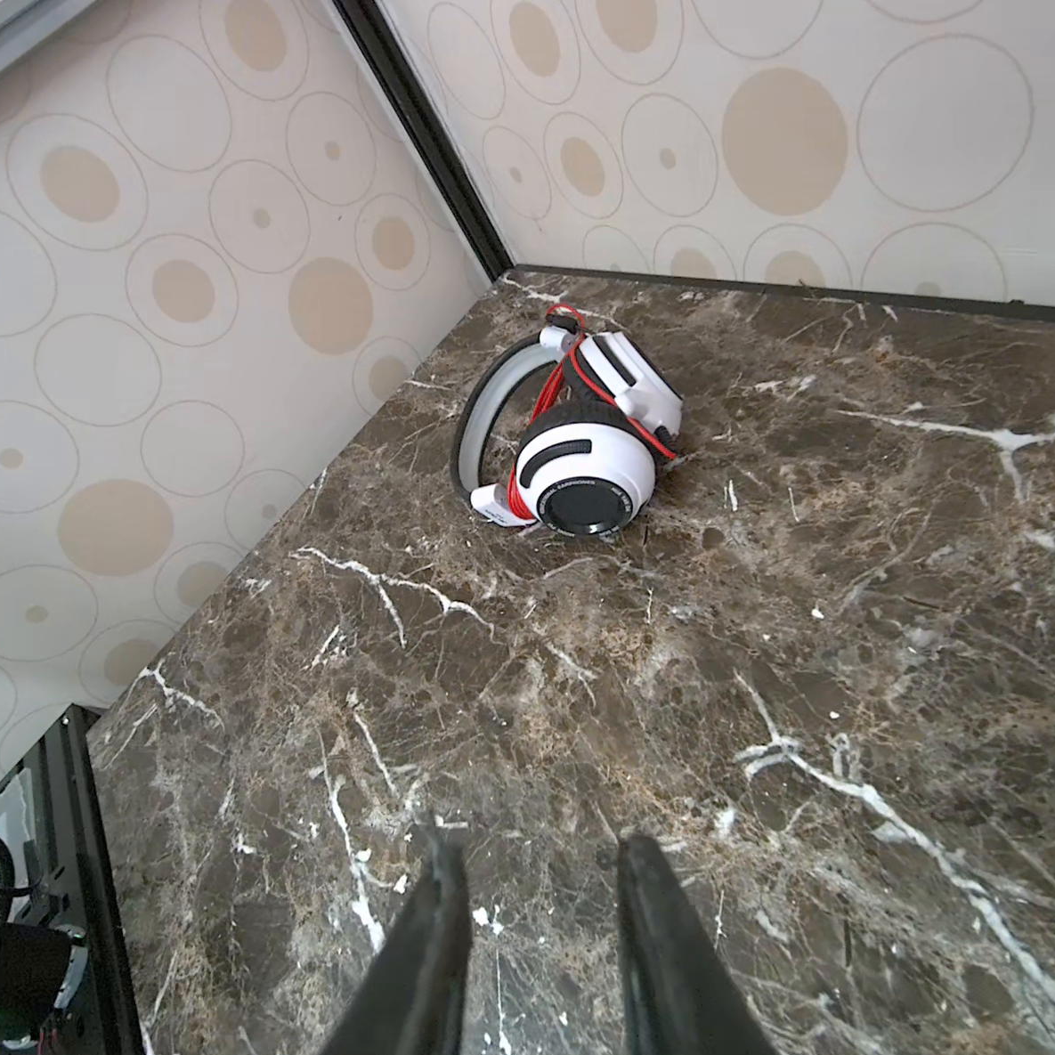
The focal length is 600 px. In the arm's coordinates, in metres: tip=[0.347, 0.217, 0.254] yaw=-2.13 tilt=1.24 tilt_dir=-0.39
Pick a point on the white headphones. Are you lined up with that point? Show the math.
White headphones: at (608, 409)
Going straight down, the gripper lands at: (783, 1012)
Offset right in the picture ≈ -0.020 m
Offset up in the picture ≈ 0.293 m
Picture right, in the arm's axes = (cos(yaw), sin(yaw)) = (cos(-2.13), sin(-2.13)) = (-0.531, -0.848)
Picture up, in the arm's axes = (-sin(yaw), cos(yaw)) = (0.848, -0.531)
Move = offset right × picture right + offset up × picture up = -0.020 × (-0.531, -0.848) + 0.293 × (0.848, -0.531) = (0.259, -0.139) m
New position = tip + move = (0.347, 0.217) + (0.259, -0.139) = (0.606, 0.078) m
Length of the move = √(0.259² + (-0.139)²) = 0.294 m
Lined up (within 0.02 m)? 0.294 ≥ 0.02, so no
